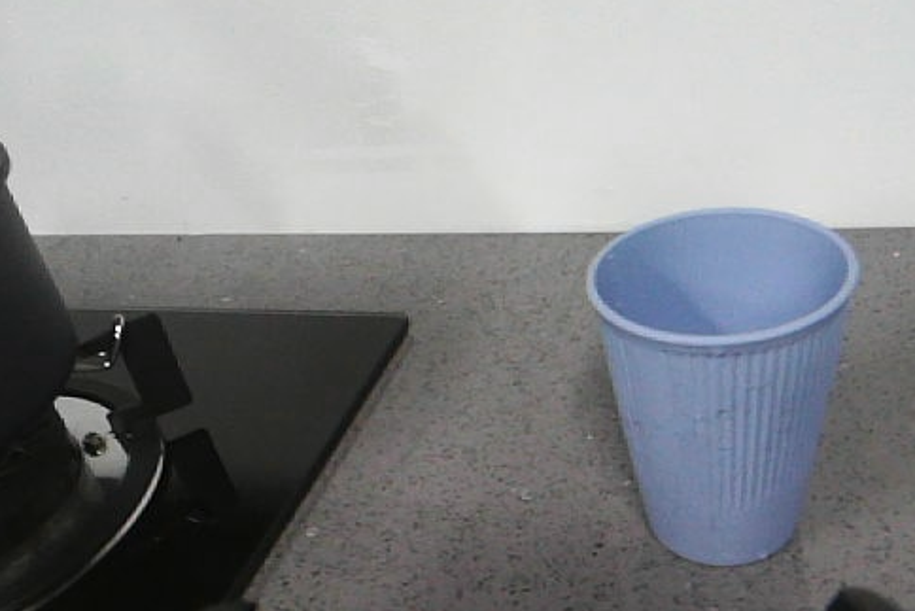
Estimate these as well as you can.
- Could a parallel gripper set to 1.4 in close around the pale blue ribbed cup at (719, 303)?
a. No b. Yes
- a
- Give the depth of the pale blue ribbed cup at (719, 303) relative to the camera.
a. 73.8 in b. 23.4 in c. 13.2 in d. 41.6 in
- c
